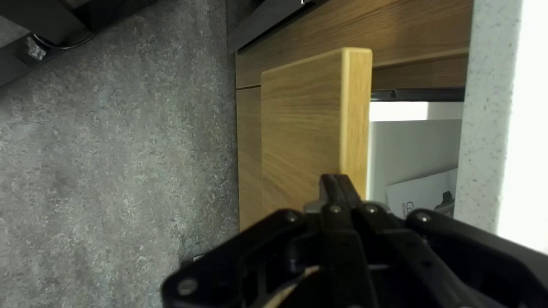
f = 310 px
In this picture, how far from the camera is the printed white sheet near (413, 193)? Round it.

34 centimetres or so.

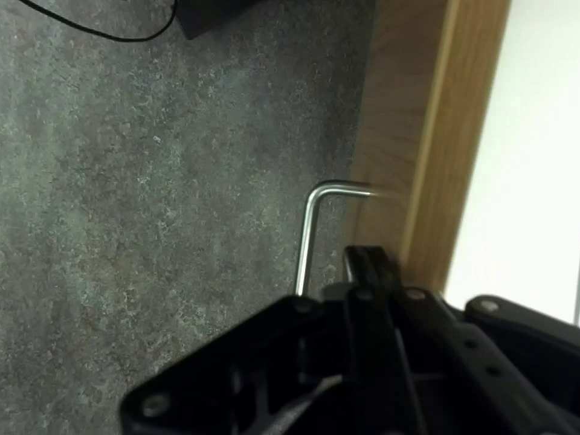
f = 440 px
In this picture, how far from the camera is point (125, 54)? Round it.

95 centimetres or so.

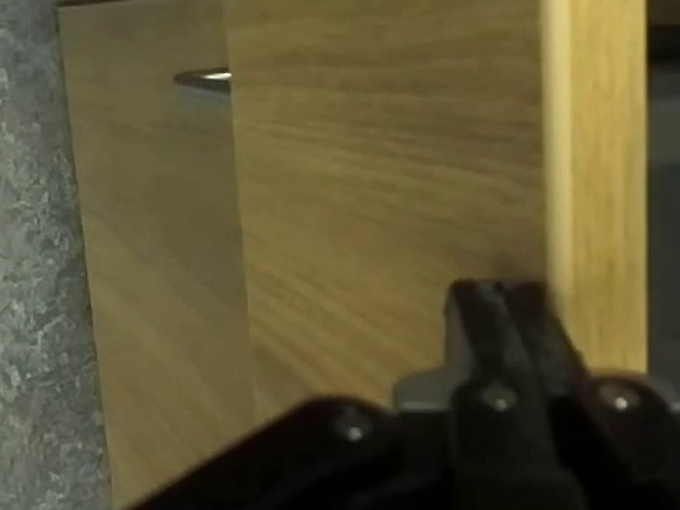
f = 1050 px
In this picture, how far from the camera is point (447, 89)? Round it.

19 centimetres or so.

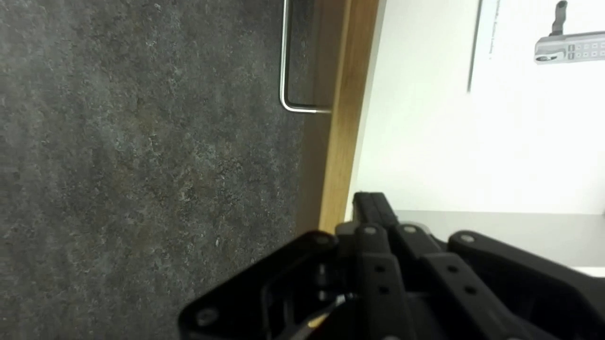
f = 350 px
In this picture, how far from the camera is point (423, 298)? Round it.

10 centimetres or so.

